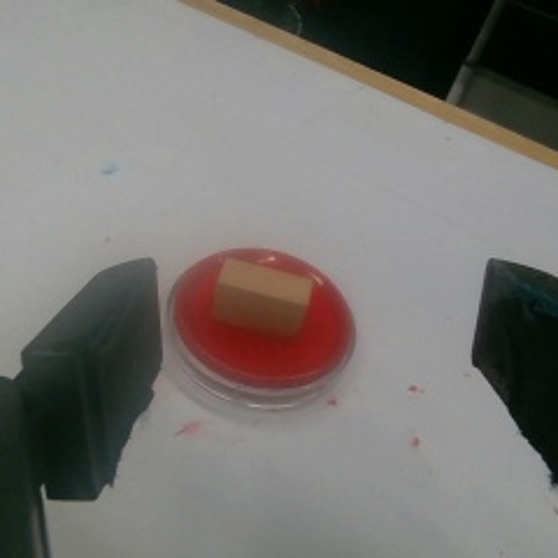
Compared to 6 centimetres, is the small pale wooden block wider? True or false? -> False.
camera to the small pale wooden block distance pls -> That's 18.7 centimetres.
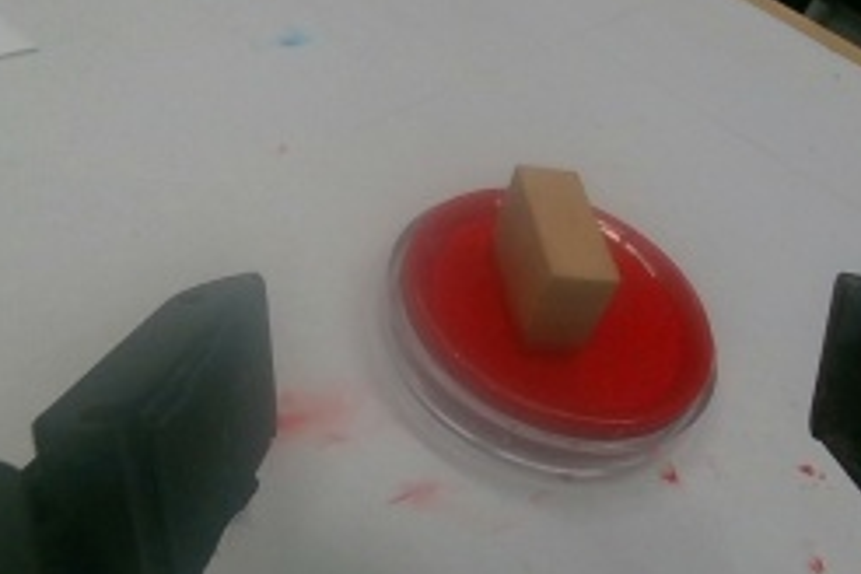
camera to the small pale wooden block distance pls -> That's 14.8 centimetres.
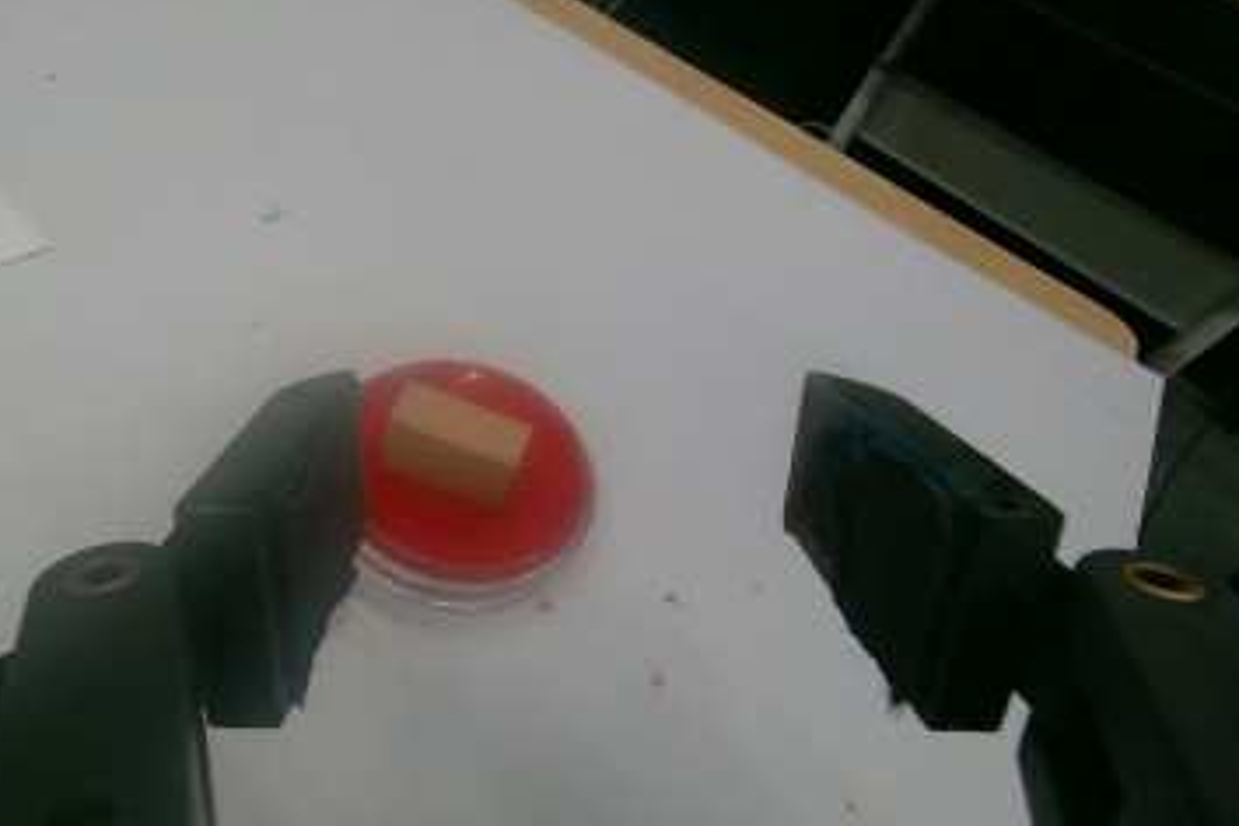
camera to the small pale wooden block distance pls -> That's 19.3 centimetres.
